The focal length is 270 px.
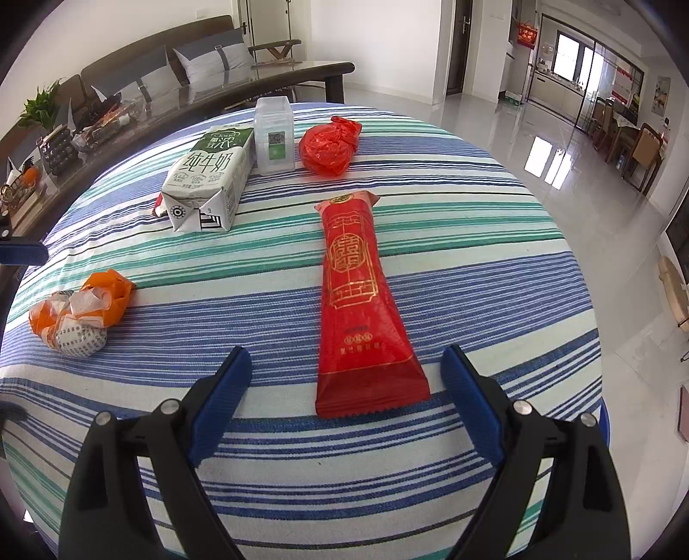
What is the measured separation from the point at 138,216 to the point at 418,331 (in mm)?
260

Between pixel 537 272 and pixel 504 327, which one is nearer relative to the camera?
pixel 504 327

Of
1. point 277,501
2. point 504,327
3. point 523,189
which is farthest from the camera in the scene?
point 523,189

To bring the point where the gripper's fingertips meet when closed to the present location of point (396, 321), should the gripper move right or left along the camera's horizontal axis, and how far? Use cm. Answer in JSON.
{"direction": "right", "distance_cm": 1.9}

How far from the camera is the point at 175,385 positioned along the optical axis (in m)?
0.106

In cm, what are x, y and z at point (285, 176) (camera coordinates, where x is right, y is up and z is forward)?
(-5.1, 9.6, 21.2)

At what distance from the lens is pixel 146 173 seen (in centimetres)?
25.5

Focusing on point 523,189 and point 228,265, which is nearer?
point 228,265

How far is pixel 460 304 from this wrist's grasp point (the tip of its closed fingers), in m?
0.068

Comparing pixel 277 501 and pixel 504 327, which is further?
pixel 504 327

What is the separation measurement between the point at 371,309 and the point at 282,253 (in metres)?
0.079

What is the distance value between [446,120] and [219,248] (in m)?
2.169

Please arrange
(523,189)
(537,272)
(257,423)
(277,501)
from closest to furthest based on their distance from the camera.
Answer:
(277,501)
(257,423)
(537,272)
(523,189)

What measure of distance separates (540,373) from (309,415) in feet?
0.392

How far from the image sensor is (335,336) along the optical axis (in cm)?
9.9

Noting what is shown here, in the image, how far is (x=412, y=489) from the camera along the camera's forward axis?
3.20 inches

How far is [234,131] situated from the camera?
0.189 metres

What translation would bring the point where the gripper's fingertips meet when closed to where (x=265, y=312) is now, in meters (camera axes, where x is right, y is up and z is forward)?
(-0.042, 0.023, 0.003)

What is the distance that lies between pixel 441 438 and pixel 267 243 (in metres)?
0.146

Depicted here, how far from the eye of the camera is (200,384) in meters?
0.079

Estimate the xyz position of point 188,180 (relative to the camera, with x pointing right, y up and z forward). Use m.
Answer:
(-0.103, 0.070, 0.143)

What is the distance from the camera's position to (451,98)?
7.169ft

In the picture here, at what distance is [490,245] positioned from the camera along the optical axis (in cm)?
16.1

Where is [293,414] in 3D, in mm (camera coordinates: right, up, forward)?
(-22, -54, 102)

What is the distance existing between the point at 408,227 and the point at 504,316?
0.085 metres

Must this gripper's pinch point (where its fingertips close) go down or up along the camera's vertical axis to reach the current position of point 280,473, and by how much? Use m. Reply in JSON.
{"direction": "down", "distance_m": 0.040}

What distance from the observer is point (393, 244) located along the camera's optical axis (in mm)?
161
